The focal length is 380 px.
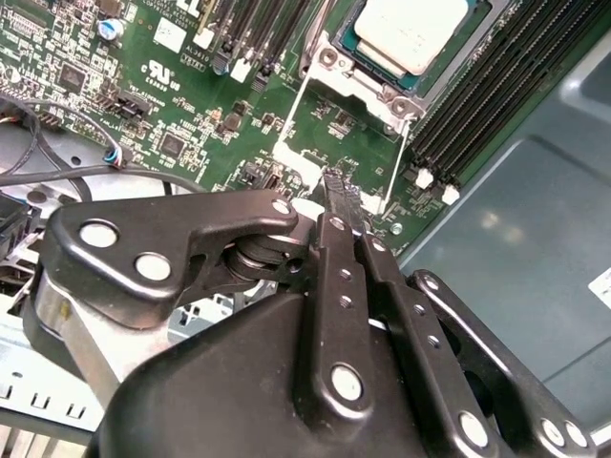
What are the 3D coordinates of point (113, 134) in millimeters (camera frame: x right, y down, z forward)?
(-107, -52, 211)

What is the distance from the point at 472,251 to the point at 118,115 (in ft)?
0.680

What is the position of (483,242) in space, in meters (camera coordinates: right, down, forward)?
(0.097, 0.009, 0.204)

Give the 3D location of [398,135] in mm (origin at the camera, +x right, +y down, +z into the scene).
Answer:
(54, -52, 216)

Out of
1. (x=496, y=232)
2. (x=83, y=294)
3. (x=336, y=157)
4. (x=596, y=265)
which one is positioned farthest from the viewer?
(x=336, y=157)

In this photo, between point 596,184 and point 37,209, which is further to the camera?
point 37,209

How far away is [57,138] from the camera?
224 millimetres

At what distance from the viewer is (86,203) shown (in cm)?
7.4

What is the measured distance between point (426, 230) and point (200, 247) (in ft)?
0.627

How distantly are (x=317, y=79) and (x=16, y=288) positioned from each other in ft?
0.637

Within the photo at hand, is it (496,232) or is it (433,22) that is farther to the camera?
(496,232)

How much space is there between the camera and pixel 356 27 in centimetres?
17.8

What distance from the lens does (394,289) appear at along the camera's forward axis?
0.329ft

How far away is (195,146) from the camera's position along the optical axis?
0.710 feet

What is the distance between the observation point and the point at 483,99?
205 mm

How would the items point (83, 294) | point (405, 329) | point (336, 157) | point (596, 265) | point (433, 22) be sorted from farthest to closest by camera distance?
point (336, 157) > point (433, 22) > point (596, 265) > point (405, 329) > point (83, 294)

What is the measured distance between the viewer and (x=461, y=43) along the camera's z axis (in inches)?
7.48

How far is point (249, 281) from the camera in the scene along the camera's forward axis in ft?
0.363

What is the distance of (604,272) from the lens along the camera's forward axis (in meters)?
0.143

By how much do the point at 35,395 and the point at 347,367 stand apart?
0.215 metres

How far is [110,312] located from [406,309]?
0.065 metres

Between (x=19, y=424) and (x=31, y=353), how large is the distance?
58 millimetres

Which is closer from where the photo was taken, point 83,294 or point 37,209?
point 83,294
